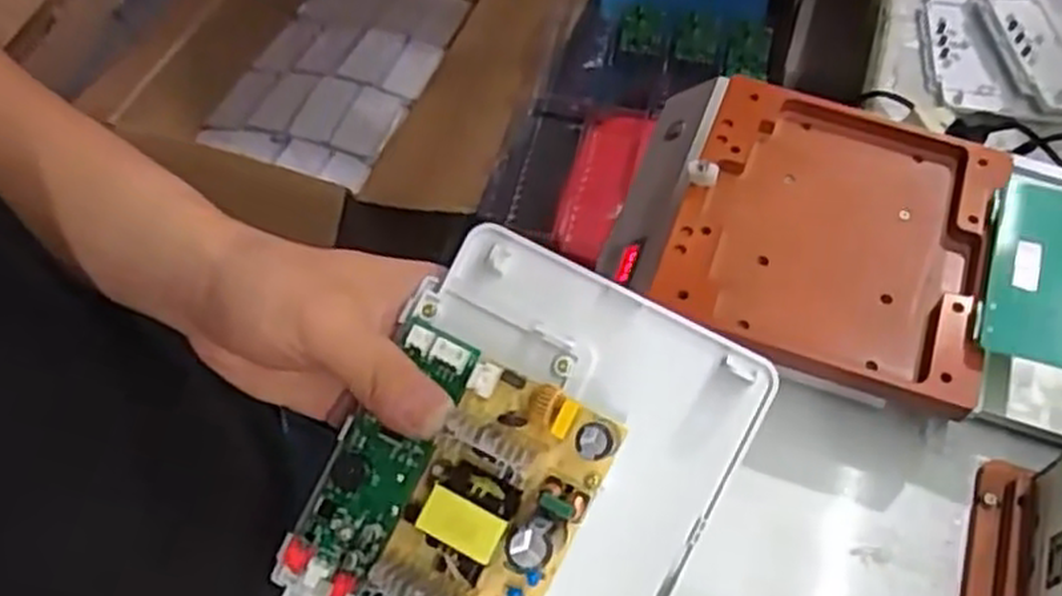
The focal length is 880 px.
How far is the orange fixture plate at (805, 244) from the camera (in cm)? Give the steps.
Endpoints: (605, 244), (986, 358)
True size: about 25.8 cm
Size in the image = sqrt((986 - 605)^2 + (358 - 244)^2) = 398 px
Distance from the camera = focal length * true size / size in the image = 880 * 25.8 / 398 = 57.0 cm
